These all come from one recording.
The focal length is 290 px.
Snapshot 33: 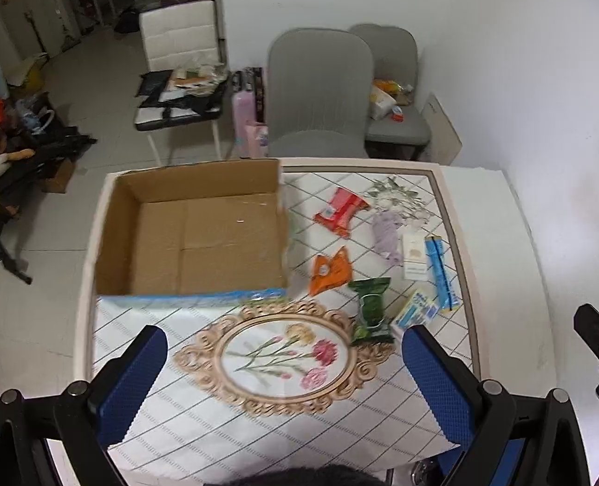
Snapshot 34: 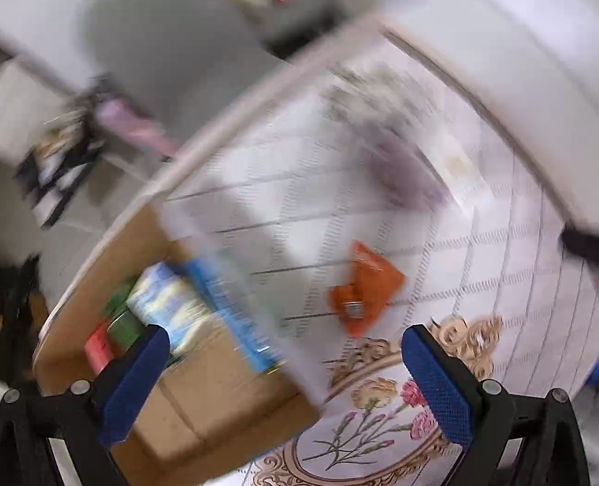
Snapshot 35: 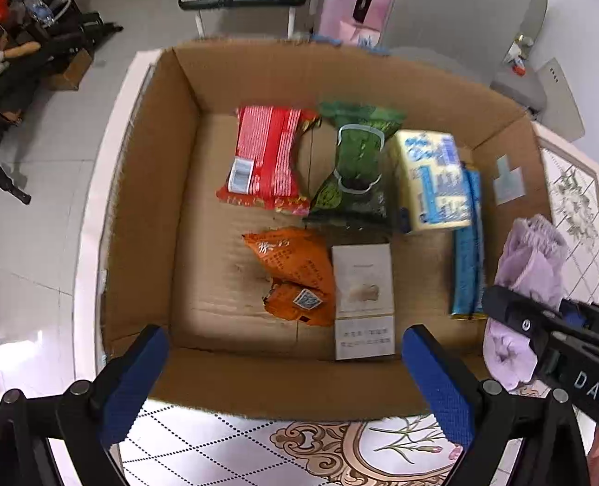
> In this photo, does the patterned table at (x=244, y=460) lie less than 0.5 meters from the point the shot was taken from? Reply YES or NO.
YES.
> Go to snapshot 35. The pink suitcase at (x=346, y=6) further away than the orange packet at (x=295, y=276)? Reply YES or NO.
YES.
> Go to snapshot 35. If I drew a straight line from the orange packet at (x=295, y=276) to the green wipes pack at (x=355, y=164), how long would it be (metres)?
0.107 meters.
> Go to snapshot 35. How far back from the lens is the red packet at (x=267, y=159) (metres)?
0.239 meters.
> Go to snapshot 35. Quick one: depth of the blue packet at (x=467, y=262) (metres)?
0.249 meters.
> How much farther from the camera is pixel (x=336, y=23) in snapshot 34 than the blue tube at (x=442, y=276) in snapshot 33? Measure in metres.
0.323 meters.
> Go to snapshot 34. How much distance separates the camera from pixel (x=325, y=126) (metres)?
0.352 meters.
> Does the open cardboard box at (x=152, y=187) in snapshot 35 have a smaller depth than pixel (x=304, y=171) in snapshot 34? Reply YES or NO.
YES.
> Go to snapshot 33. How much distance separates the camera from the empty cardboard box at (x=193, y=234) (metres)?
0.562 meters.
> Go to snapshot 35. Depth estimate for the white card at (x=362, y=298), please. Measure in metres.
0.251 meters.
